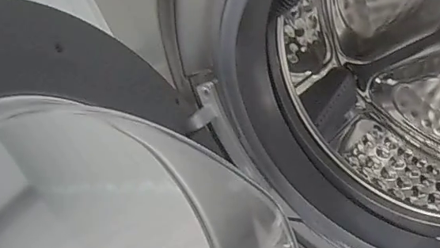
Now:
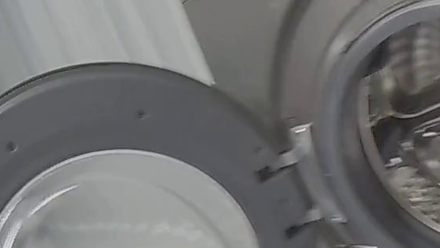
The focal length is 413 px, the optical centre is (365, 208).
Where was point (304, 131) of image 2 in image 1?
[211, 85]
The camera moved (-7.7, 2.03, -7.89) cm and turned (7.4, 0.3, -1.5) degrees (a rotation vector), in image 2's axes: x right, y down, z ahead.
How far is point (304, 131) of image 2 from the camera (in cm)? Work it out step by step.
Same point in image 1: (211, 85)
Lens distortion: too large to triangulate
Estimated depth ≈ 46.4 cm
